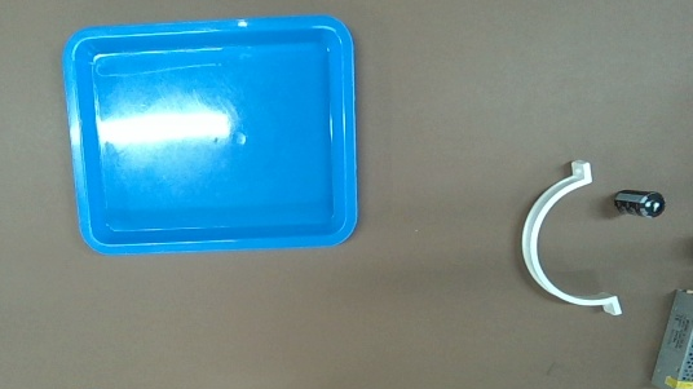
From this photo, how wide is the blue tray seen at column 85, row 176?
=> 335 mm.
